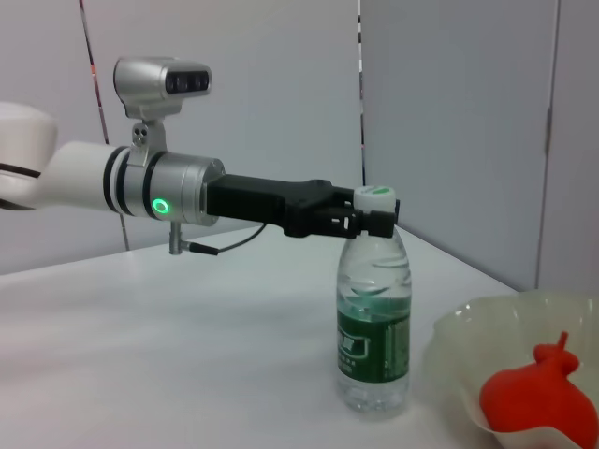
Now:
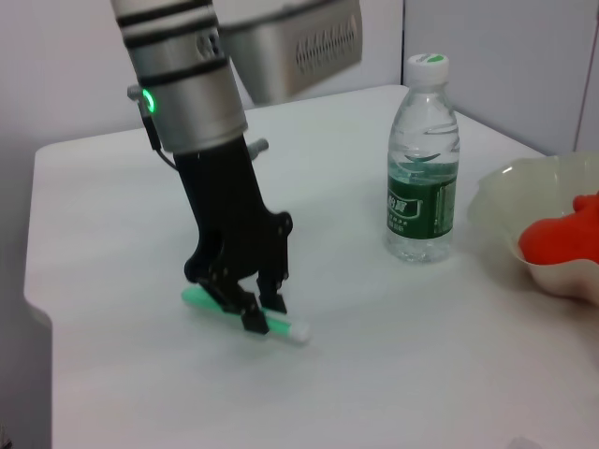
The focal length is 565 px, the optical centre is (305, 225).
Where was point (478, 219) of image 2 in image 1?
[432, 363]
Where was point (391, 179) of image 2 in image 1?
[339, 312]
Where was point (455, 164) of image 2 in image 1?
[406, 299]
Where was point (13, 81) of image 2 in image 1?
out of view
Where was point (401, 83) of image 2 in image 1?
hidden
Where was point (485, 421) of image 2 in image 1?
out of view
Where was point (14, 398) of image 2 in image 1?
out of view
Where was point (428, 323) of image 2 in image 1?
out of view
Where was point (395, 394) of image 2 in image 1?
out of view
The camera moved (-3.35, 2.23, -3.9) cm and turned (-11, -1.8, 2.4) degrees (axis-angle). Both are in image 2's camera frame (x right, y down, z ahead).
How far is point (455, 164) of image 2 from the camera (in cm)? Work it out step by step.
In image 1: (406, 299)
Lens distortion: small
Corrected for the turn = (406, 299) rotated by (11, 1.8, -2.4) degrees = (425, 186)
Disparity in x = 425 − 455 = -30 px
Pixels from centre = 425 − 305 = 120 px
Depth = (focal length × move right − pixels from centre × move ahead) ÷ disparity = (565 × (-3.35) − 120 × (-3.9)) ÷ (-30) = (-1892.75 − (-468)) ÷ (-30) = -1424.75 ÷ (-30) = 47.5 cm
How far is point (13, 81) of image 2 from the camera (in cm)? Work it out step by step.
In image 1: out of view, so can't triangulate
Depth ≈ 77.6 cm
